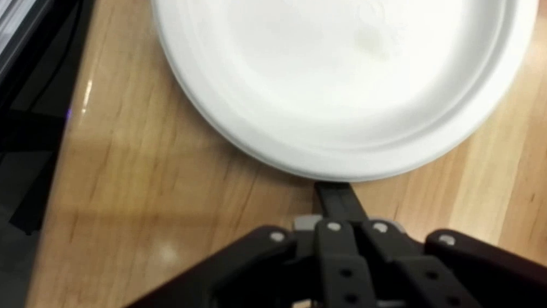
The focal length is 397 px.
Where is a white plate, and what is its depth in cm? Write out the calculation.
Pixel: (349, 67)
Endpoints: (174, 75), (515, 75)
Span in the image = 515 - 174 = 341 px
Real span: about 13.8 cm
Distance = focal length * real span / span in the image = 397 * 13.8 / 341 = 16.1 cm
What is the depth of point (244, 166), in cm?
17.6
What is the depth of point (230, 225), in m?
0.177
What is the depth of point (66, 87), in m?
1.058
